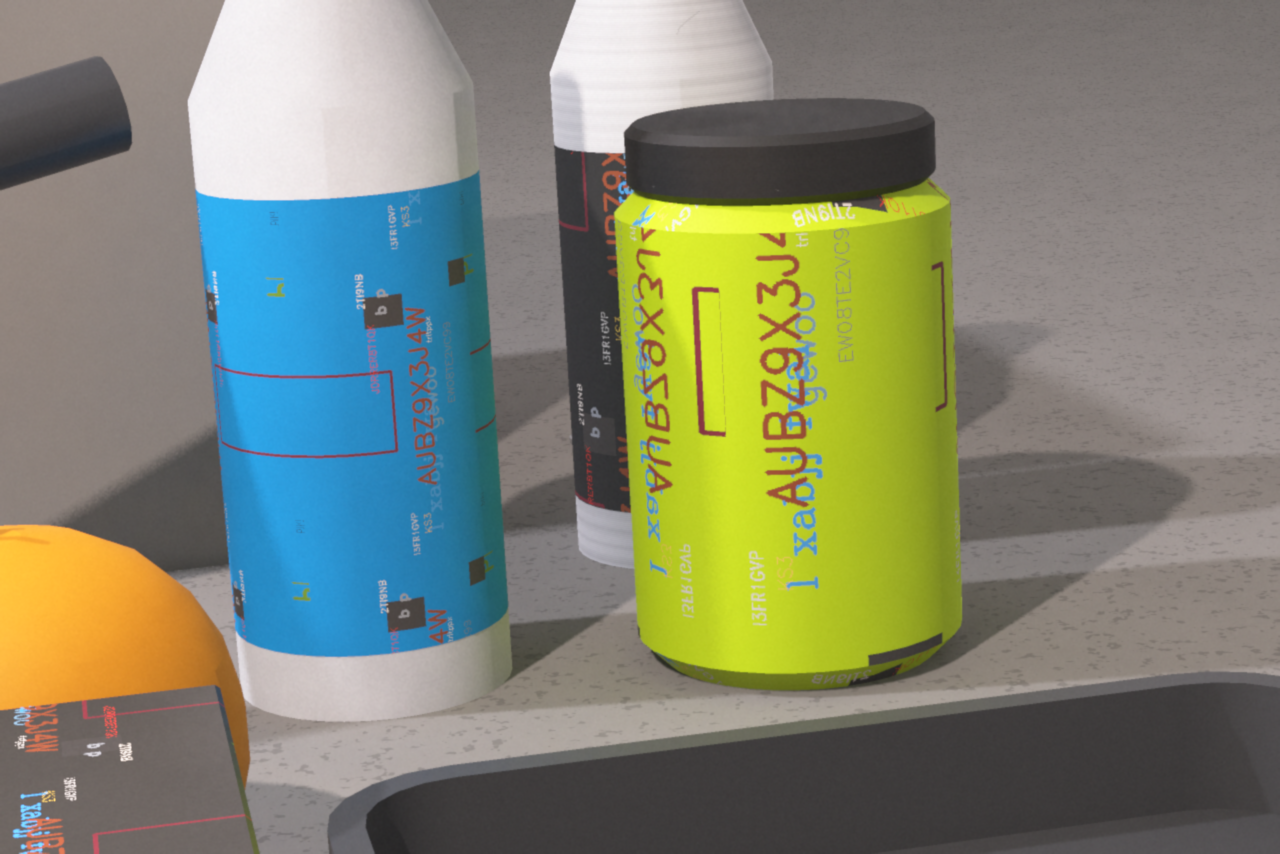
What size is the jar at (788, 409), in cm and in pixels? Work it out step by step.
True size ≈ 13.5 cm
Edge pixels: (779, 99), (797, 689)
Size in the image = sqrt((797 - 779)^2 + (689 - 99)^2) = 590 px
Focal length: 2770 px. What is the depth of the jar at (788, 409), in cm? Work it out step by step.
Distance = focal length * true size / size in the image = 2770 * 13.5 / 590 = 63.4 cm
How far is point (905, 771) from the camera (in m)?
0.510
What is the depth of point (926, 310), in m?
0.603
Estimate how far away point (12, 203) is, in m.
0.707
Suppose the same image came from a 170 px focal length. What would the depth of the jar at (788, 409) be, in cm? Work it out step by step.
Distance = focal length * true size / size in the image = 170 * 13.5 / 590 = 3.9 cm
